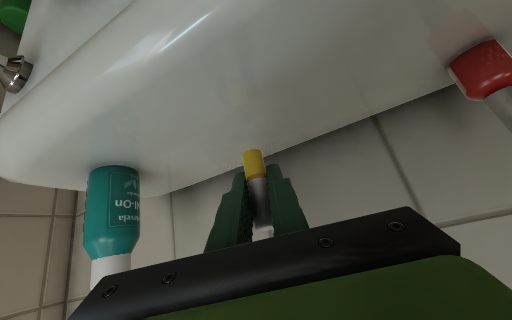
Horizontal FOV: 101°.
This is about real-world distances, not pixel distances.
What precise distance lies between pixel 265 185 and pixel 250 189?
12mm

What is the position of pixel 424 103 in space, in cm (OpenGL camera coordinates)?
(17.4, 5.8, -22.0)

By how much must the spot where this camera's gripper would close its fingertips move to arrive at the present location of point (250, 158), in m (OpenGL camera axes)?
(-0.007, 0.019, 0.016)

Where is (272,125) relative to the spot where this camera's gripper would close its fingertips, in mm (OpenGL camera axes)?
(12, 49, -8)

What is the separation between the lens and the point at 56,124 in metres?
0.138

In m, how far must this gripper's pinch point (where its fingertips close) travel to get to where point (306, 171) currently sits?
0.091

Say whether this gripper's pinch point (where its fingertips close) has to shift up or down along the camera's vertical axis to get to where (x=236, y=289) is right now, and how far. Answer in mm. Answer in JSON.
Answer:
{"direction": "down", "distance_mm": 16}

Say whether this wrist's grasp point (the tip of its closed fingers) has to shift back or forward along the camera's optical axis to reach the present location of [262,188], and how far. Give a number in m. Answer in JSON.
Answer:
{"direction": "back", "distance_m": 0.029}

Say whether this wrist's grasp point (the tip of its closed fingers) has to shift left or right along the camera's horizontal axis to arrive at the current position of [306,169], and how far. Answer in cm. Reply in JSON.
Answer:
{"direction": "right", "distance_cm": 5.8}

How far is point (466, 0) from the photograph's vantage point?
114 millimetres

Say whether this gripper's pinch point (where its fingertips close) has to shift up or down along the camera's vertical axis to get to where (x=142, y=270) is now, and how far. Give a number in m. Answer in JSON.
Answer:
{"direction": "down", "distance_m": 0.021}

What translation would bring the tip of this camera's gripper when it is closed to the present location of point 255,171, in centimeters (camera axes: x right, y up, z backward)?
(-0.3, 0.9, 2.2)

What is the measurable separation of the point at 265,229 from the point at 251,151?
61 millimetres

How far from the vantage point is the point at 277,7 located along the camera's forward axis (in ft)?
0.316

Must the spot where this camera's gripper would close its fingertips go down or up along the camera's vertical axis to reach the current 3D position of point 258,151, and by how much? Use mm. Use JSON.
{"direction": "up", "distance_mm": 25}

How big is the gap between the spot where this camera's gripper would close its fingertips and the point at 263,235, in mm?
103

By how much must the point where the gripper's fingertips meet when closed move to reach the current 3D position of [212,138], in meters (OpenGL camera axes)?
(-0.042, 0.037, -0.006)

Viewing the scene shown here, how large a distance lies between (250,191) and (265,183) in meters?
0.013

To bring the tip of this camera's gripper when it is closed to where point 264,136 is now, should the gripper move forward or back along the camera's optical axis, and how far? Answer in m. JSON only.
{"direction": "forward", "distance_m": 0.024}

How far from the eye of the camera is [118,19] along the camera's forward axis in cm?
11.1
